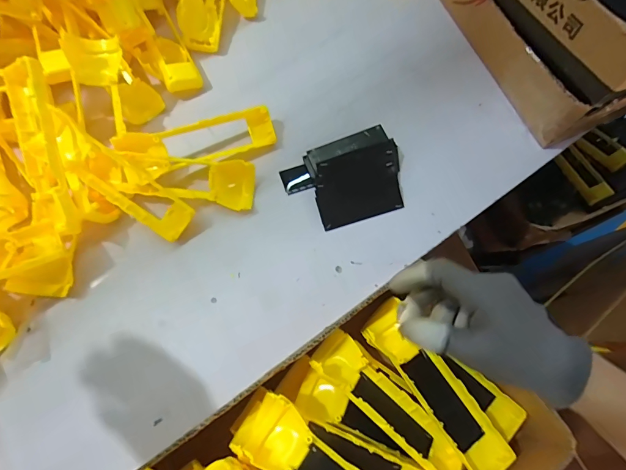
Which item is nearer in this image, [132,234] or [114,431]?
[114,431]

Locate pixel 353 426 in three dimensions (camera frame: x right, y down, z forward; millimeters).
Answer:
(38, 182, 352)

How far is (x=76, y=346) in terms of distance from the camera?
14.40 inches

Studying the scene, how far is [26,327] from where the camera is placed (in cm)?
36.4

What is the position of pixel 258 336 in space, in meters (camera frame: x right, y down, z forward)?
(-0.055, 0.103, 0.373)

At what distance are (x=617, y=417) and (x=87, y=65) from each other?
546mm

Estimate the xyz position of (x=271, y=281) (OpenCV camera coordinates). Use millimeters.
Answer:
(-44, 49, 386)

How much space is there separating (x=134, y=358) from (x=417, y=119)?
1.350ft

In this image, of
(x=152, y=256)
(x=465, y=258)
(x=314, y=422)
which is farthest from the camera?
(x=465, y=258)

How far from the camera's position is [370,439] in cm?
34.7

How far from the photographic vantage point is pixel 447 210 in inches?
16.23

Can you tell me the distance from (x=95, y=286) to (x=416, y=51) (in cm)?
46.5

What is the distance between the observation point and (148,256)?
388 millimetres

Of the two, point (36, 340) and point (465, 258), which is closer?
point (36, 340)

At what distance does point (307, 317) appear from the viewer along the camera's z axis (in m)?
0.38

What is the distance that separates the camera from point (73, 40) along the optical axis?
0.36m

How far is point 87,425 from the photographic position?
347mm

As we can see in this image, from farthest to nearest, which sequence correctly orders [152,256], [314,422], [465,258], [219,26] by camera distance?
[465,258] > [219,26] > [152,256] > [314,422]

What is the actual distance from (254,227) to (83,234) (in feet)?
0.58

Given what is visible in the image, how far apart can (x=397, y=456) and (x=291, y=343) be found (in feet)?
0.46

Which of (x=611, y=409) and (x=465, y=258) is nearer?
(x=611, y=409)

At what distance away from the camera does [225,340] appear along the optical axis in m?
0.37

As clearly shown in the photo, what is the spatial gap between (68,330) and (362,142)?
0.36 meters
